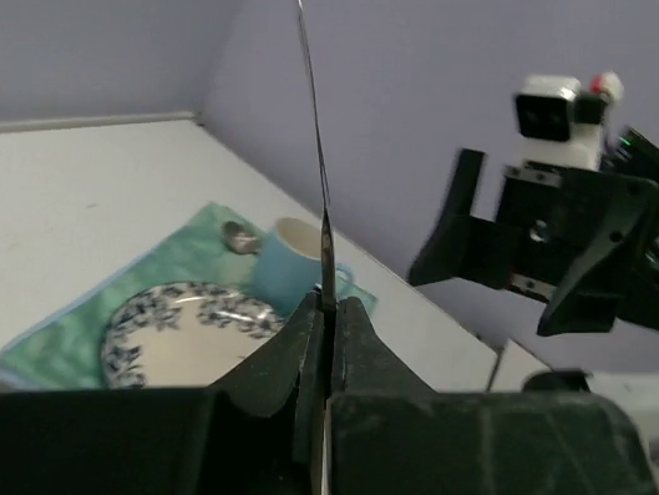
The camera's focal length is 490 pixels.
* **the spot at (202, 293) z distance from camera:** 548 millimetres
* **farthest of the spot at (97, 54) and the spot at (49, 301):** the spot at (97, 54)
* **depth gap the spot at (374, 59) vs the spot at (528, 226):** 452 millimetres
